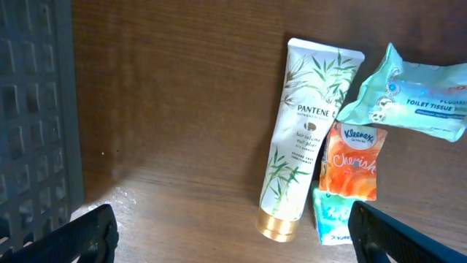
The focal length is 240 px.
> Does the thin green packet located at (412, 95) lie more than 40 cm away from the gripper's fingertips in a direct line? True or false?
False.
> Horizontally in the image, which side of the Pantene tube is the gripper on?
Left.
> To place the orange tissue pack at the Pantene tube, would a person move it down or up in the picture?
Up.
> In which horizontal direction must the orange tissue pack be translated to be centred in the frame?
Left.
